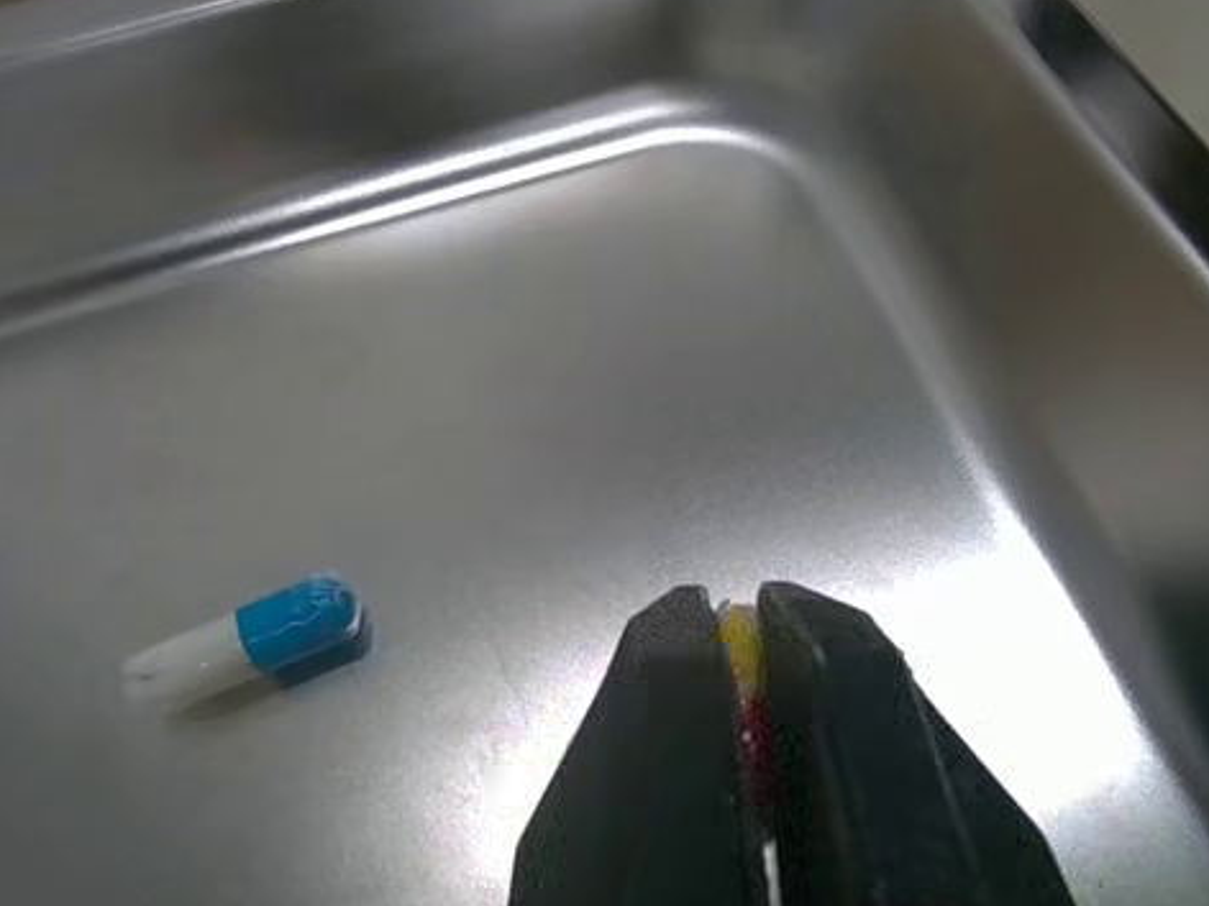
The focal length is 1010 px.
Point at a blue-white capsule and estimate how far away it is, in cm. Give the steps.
Position in the image: (298, 633)
Edge pixels: (133, 701), (362, 605)
Size in the image = sqrt((362 - 133)^2 + (701 - 605)^2) = 248 px
Real size ≈ 2.7 cm
Depth = focal length * real size / size in the image = 1010 * 2.7 / 248 = 11.0 cm
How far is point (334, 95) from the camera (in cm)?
13.4
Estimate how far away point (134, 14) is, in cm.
13.0
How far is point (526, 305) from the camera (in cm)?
12.8
